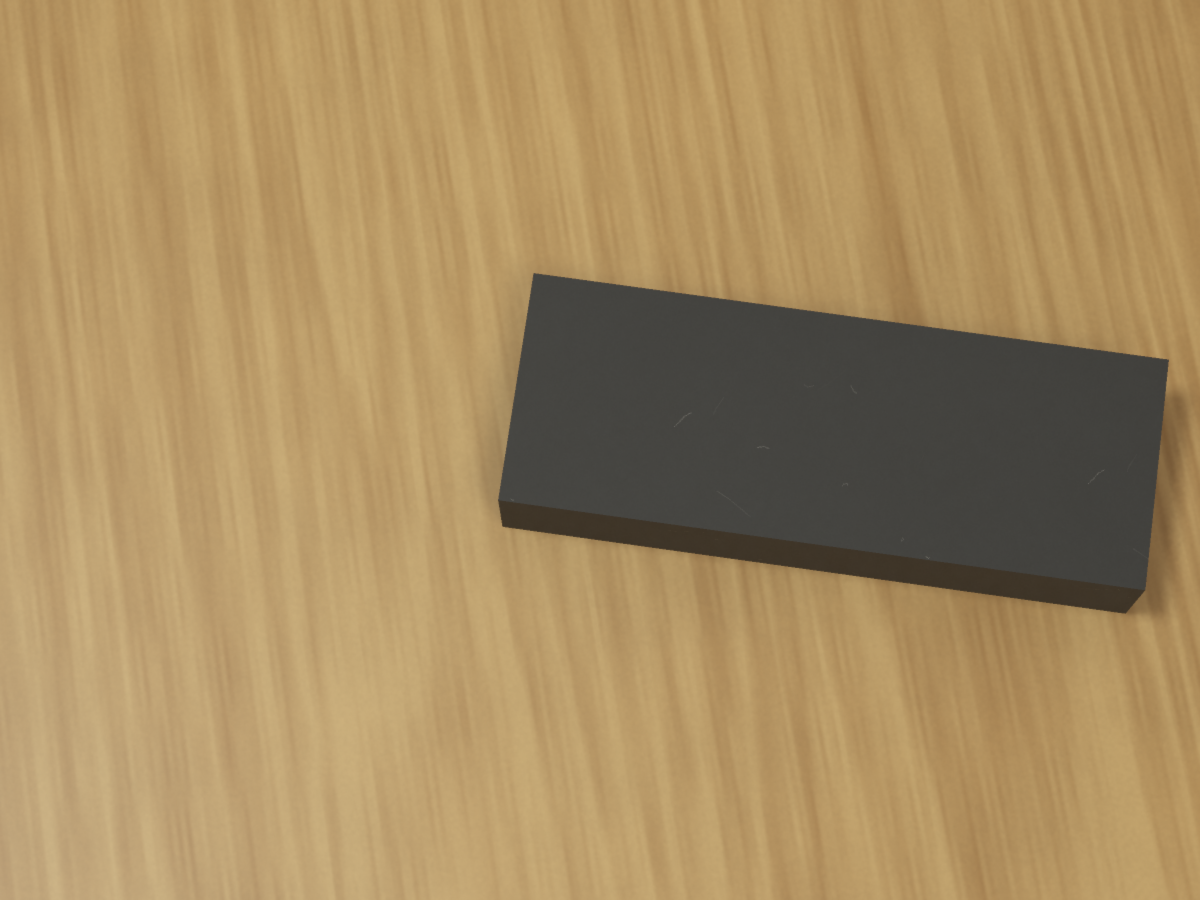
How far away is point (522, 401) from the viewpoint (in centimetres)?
44.2

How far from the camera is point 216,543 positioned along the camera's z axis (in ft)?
1.493

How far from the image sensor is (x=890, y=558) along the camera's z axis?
1.440ft

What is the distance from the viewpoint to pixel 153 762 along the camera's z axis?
1.467 feet

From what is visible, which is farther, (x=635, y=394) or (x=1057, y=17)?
(x=1057, y=17)

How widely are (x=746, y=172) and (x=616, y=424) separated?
2.04 inches

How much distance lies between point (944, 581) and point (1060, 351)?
3.8cm

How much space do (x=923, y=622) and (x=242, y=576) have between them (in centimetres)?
10.1

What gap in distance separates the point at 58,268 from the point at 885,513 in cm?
13.2

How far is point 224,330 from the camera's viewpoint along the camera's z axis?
0.463 metres

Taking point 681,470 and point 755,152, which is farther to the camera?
point 755,152

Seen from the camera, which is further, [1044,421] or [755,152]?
[755,152]

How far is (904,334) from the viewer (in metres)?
0.444

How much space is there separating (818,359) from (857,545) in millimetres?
28

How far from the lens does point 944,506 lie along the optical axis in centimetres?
43.8

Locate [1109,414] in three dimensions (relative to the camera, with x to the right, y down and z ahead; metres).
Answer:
(0.073, -0.005, 0.441)

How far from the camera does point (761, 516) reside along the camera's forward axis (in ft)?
1.437

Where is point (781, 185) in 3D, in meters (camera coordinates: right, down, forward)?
(0.028, -0.040, 0.468)

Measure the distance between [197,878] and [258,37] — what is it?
13.0 cm

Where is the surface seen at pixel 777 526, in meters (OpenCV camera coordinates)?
(0.025, 0.011, 0.438)

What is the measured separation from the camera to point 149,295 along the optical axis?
465 millimetres
